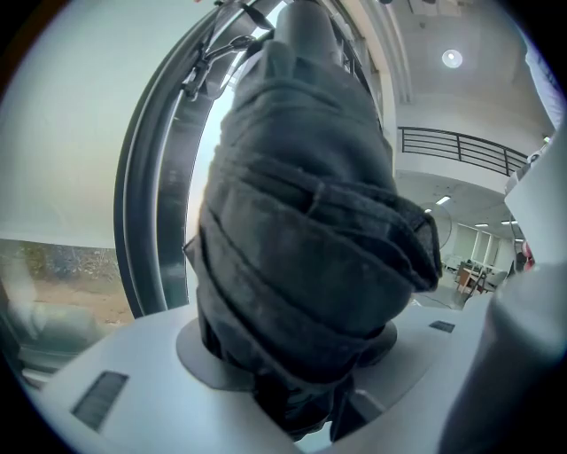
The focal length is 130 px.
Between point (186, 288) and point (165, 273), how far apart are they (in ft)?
0.312

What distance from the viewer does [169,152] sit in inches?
9.78

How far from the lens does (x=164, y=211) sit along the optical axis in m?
0.278

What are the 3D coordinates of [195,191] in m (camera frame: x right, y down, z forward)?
(-0.259, -0.100, 0.338)

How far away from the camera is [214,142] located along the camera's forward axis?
0.335 meters

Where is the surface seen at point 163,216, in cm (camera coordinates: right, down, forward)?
(-31.8, -2.6, 27.9)

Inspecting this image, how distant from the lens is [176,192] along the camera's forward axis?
29.3 centimetres

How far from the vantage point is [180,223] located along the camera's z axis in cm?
31.8

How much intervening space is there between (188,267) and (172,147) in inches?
13.68

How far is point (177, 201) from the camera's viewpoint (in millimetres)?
300

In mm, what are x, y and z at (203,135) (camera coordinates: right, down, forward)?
(-235, -263, 305)

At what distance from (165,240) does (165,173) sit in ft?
0.584

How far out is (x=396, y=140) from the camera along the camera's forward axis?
1730 mm

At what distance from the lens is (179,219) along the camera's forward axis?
0.315 m

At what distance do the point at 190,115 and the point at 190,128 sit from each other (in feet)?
0.120

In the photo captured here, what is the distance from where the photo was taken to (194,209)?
1.145 ft
